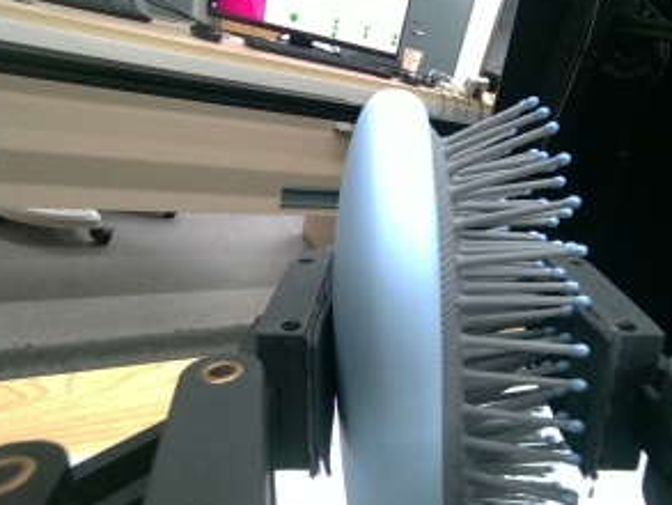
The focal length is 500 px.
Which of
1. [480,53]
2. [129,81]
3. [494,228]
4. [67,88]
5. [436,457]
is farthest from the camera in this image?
[480,53]

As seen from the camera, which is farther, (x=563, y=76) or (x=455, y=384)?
(x=563, y=76)

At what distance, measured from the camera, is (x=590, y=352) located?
0.078 meters

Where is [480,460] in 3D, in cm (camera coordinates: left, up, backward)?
(-2.4, -3.4, -8.0)

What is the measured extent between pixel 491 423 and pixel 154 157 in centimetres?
128.7

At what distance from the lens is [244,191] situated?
1.390m

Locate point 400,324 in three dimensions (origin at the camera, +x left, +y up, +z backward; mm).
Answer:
(-10, -11, -72)

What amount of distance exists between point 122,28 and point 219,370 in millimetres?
1259

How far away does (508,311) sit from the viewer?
86mm

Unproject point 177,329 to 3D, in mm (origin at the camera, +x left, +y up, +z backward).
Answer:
(432, -213, -1420)

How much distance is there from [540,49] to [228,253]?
4.065 feet

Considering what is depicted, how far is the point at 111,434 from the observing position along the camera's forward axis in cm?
31.8

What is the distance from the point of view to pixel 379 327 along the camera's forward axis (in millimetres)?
74

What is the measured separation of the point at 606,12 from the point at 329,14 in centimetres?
80.0

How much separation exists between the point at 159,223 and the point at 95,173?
2.523ft

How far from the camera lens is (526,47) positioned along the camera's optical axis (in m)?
1.183

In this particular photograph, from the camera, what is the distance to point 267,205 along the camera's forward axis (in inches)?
56.50

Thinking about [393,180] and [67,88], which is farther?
[67,88]

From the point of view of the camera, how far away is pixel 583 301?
0.269 ft

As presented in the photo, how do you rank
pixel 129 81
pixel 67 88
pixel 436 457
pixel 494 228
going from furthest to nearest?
pixel 67 88
pixel 129 81
pixel 494 228
pixel 436 457

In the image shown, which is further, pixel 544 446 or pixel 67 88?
pixel 67 88

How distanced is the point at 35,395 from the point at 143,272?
1375 millimetres

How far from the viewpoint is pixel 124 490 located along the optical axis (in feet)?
0.221
